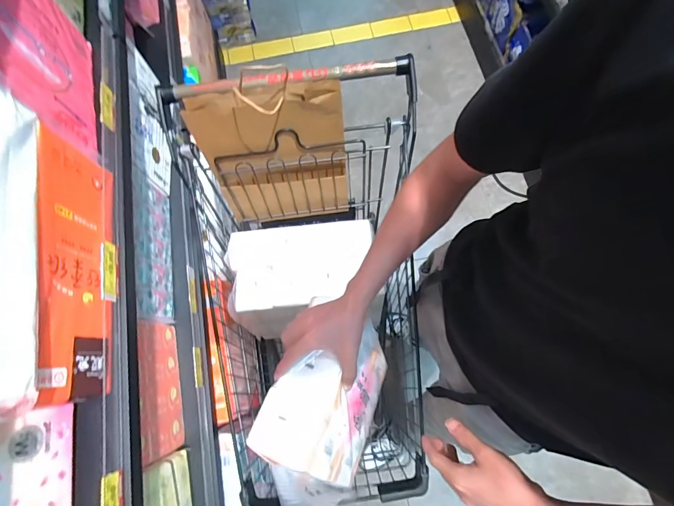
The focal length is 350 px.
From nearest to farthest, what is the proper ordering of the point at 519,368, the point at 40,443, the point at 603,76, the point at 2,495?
the point at 603,76
the point at 519,368
the point at 2,495
the point at 40,443

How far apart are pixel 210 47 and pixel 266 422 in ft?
4.95

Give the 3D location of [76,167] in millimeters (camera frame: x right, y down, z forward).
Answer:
(-406, -132, 552)

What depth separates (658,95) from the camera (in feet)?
0.58

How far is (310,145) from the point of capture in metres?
0.64

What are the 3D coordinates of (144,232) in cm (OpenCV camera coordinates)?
(-44.7, -4.8, 82.1)

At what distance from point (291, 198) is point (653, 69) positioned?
635 mm

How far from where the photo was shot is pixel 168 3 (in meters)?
1.21

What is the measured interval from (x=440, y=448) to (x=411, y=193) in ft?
1.14

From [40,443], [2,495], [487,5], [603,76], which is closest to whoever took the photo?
[603,76]

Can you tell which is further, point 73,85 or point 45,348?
point 73,85

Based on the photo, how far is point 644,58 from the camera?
0.18m

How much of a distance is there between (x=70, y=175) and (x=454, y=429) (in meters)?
0.65

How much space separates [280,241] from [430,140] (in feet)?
3.33

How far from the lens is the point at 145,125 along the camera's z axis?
89.6 centimetres

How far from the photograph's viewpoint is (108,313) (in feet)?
1.83

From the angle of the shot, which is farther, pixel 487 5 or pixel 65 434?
pixel 487 5

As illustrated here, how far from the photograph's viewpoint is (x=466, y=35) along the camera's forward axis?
1.68 metres

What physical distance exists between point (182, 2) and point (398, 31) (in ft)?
3.21

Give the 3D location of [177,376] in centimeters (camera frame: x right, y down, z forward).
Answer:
(-37.7, 29.2, 83.9)

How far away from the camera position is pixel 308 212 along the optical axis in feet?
2.64

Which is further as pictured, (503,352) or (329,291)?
(329,291)

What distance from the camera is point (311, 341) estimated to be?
18.81 inches
